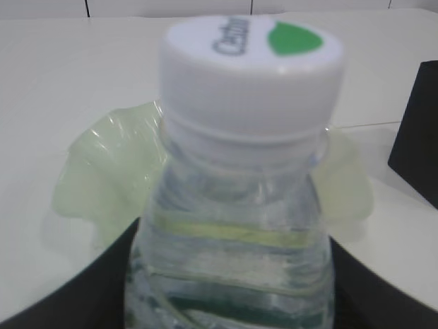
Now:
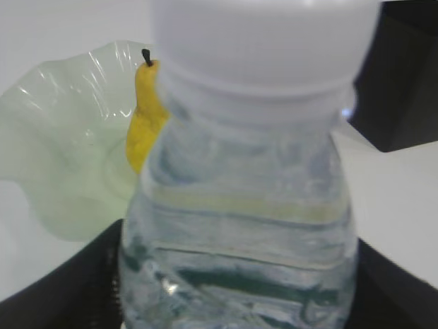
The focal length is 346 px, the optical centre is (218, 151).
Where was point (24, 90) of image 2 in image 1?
[95, 133]
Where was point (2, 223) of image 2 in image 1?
[65, 258]
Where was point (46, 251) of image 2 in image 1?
hidden
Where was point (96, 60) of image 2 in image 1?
[159, 108]
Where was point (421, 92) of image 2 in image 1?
out of view
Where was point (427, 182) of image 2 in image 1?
out of view
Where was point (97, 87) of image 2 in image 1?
[157, 133]
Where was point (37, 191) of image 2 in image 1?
[103, 228]
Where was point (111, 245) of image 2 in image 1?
on the gripper
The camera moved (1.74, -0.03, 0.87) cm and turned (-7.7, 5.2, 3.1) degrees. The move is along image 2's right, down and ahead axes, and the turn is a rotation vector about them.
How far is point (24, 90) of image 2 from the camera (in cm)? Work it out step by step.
In image 1: (95, 133)
Lens distortion: small
With the camera's turn undone = (95, 133) rotated by (7.7, -5.2, -3.1) degrees = (54, 92)
Disparity in x = 54 − 24 = 30 px
Pixels from centre = 54 − 218 = -164 px
Depth = (focal length × move right − pixels from centre × move ahead) / disparity = (346 × 1.74 − (-164) × 0.87) / 30 = (602.04 − (-142.68)) / 30 = 744.72 / 30 = 24.8 cm
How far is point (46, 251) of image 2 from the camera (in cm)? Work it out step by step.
In image 1: hidden, so can't triangulate
Depth ≈ 21.2 cm
